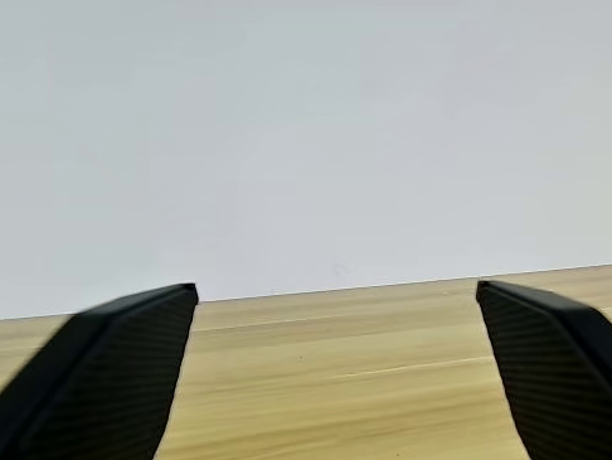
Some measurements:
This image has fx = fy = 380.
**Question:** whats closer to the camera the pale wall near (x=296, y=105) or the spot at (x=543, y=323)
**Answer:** spot at (x=543, y=323)

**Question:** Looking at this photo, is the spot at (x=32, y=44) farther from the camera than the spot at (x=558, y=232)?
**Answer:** no

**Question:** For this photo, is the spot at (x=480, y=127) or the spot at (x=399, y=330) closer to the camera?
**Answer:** spot at (x=399, y=330)

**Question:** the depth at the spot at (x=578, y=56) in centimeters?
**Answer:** 64.5

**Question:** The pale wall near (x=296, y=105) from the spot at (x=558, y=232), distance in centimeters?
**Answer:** 50.1

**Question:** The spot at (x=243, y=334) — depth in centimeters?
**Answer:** 48.2

